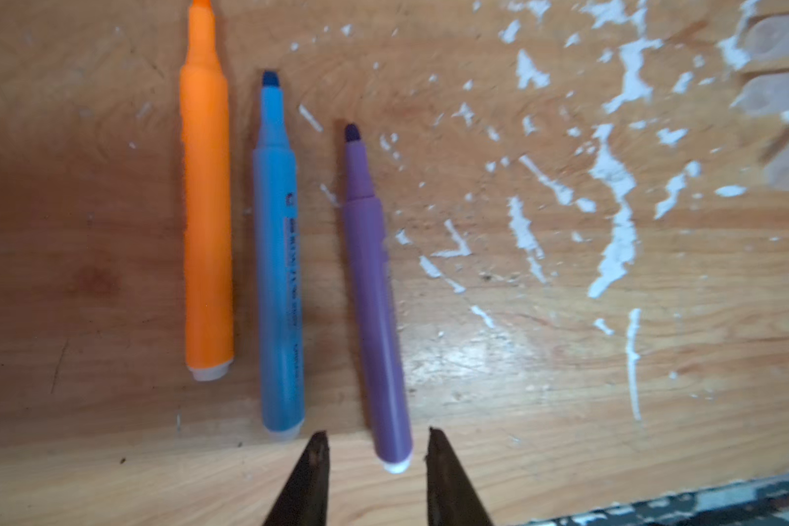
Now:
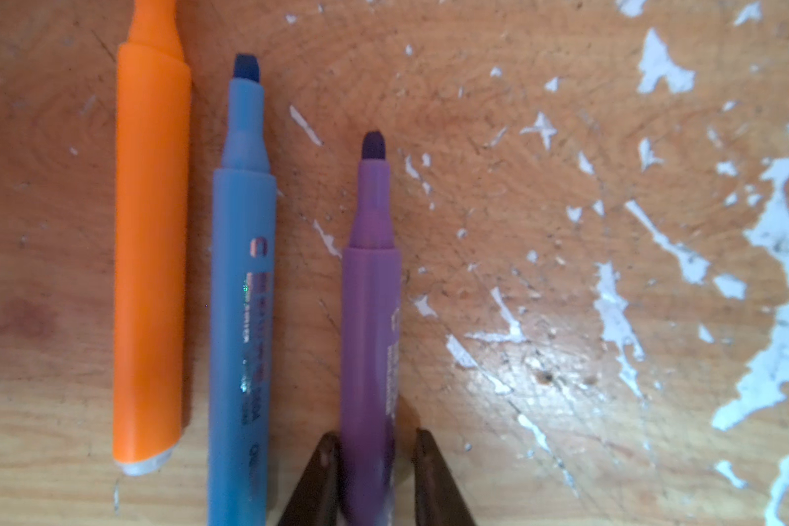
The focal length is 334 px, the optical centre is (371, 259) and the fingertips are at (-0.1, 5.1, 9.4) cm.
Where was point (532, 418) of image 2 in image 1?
[481, 307]
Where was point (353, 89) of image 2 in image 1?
[341, 92]
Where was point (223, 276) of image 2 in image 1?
[267, 222]
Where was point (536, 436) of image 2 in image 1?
[485, 319]
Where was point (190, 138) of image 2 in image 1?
[229, 130]
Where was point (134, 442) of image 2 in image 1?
[206, 353]
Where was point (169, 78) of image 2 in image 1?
[217, 89]
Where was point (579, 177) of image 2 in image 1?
[490, 142]
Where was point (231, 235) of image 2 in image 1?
[270, 194]
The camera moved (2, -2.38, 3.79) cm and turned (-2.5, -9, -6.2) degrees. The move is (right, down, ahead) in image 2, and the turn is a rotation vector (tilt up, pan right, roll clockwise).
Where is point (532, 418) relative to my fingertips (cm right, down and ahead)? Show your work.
Match in image 1: (481, 307)
Lens distortion: small
With the camera's turn undone = (481, 307) rotated by (2.5, 9, 6.2) degrees = (536, 310)
Parallax in y = 310 - 418 = -108 px
Pixels from centre = 310 - 259 = 51 px
Depth = (focal length * move down - pixels from centre * move ahead) / parallax = (334 * (-2.38) - 51 * 3.79) / (-108) = (-794.92 - 193.29) / (-108) = -988.21 / (-108) = 9.2 cm
Right of the camera ~ 4.4 cm
Down from the camera ~ 4.1 cm
Offset = (right, down, depth) - fingertips = (4.4, 4.1, 9.2) - (-0.1, 5.1, 9.4) = (4.5, -1.0, -0.2) cm
Between the fingers? maybe
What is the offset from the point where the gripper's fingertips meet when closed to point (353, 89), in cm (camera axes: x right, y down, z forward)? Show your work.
Match in image 1: (341, 92)
Lens distortion: small
With the camera's turn undone = (341, 92) rotated by (2.5, 9, 6.2) degrees = (413, 73)
Parallax in x = 413 - 353 = 60 px
Pixels from centre = 413 - 371 = 42 px
Depth = (focal length * move right - pixels from centre * move ahead) / parallax = (334 * 2 - 42 * 3.79) / 60 = (668 - 159.18) / 60 = 508.82 / 60 = 8.5 cm
Right of the camera ~ -0.5 cm
Down from the camera ~ -4.1 cm
Offset = (right, down, depth) - fingertips = (-0.5, -4.1, 8.5) - (-0.1, 5.1, 9.4) = (-0.4, -9.2, -0.9) cm
Between the fingers? no
